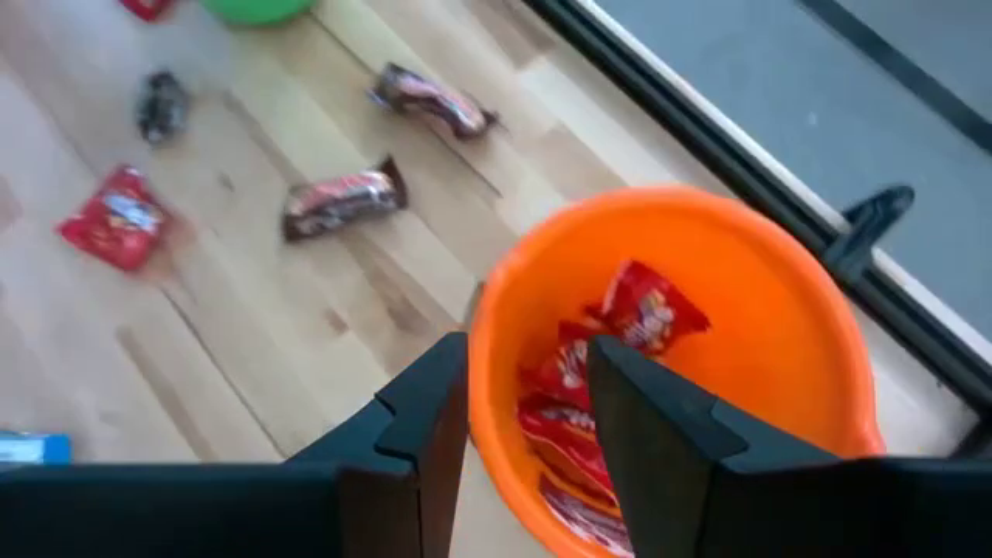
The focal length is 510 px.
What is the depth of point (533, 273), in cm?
23.4
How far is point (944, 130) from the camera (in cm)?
126.5
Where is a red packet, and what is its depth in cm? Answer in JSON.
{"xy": [115, 227], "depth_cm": 36.2}
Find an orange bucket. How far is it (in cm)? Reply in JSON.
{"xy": [780, 355], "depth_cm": 24.4}
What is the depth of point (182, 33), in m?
0.42
